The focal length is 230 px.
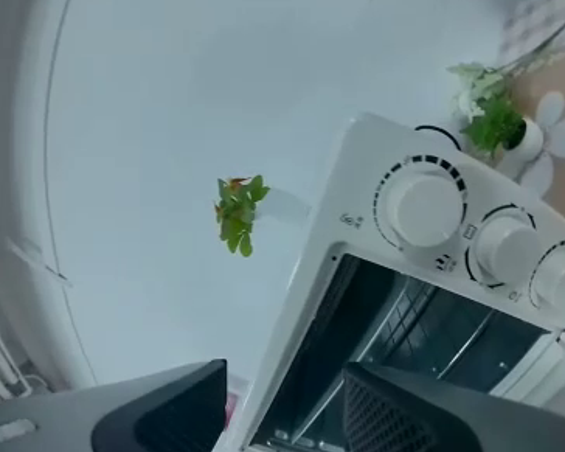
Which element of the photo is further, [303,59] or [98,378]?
[98,378]

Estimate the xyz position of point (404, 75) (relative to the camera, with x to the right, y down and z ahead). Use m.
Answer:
(0.250, -0.320, 0.419)

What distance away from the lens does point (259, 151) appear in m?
0.542

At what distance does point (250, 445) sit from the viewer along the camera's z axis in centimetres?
24.0

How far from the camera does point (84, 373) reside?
1242 mm

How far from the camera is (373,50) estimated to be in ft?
1.382

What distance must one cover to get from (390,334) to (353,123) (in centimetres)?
42.4

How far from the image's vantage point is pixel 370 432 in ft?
0.205

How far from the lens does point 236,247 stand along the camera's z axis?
341 millimetres

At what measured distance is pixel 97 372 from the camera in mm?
1145

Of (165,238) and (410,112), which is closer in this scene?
(410,112)

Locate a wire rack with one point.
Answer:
(424, 326)

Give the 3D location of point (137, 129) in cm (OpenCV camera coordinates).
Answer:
(-41.3, -28.3, 59.8)

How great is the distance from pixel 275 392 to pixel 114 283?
0.920 m

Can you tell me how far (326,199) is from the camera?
12.7 cm

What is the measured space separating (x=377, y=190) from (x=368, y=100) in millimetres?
436

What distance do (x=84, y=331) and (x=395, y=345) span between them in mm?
1514

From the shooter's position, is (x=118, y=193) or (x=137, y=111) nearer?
(x=137, y=111)
